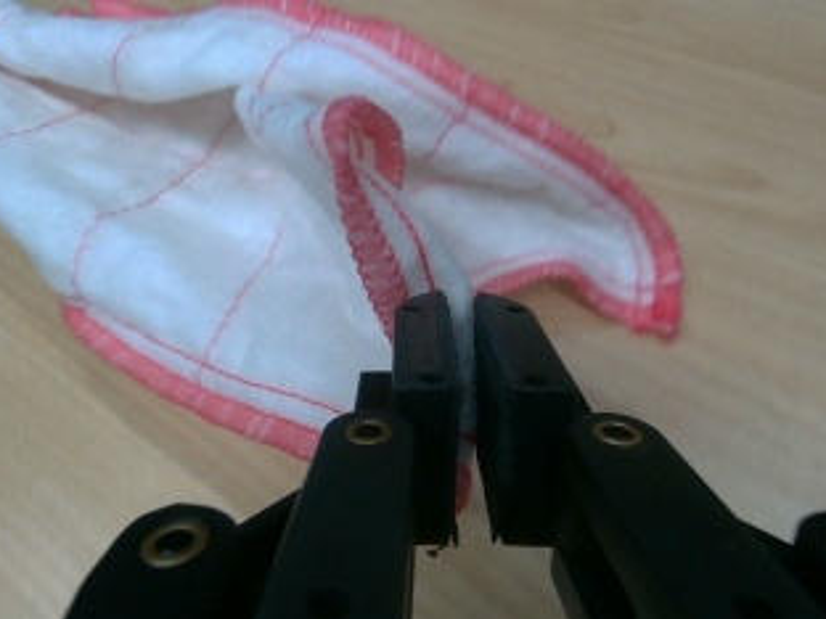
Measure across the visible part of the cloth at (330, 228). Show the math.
True size ≈ 19.6 cm
Opposite edges: (6, 228), (668, 228)
Size in the image = 668 - 6 = 662 px
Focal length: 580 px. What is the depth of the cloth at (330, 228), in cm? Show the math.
Distance = focal length · true size / size in the image = 580 · 19.6 / 662 = 17.2 cm
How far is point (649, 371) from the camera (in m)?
0.15
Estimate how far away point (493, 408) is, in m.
0.08
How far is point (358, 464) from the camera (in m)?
0.07
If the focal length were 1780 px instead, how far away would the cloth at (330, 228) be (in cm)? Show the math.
Distance = focal length · true size / size in the image = 1780 · 19.6 / 662 = 52.7 cm
